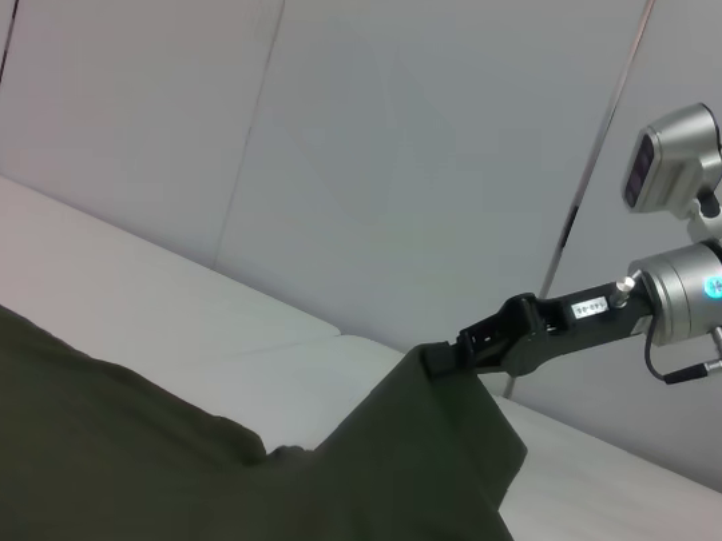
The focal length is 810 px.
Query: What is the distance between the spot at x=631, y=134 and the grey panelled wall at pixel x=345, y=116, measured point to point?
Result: around 31 cm
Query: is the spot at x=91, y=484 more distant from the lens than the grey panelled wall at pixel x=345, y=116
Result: no
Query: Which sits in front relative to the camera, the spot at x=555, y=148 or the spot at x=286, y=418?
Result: the spot at x=286, y=418
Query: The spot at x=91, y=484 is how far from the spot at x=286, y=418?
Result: around 20 cm
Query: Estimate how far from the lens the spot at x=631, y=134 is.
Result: around 77 cm
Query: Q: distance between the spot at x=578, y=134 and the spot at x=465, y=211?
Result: around 14 cm
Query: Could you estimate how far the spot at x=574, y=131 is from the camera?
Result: around 80 cm
